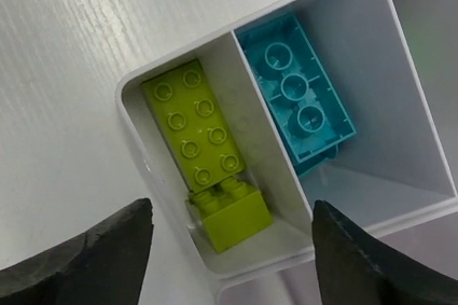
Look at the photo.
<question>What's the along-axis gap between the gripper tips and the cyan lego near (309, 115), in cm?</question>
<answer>6.1 centimeters in the pointing direction.</answer>
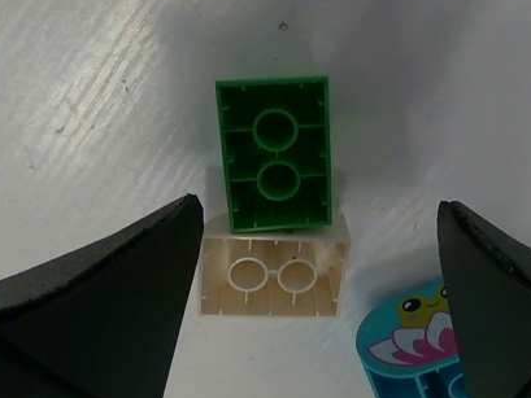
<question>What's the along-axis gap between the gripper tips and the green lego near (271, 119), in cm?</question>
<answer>2.1 centimeters in the pointing direction.</answer>
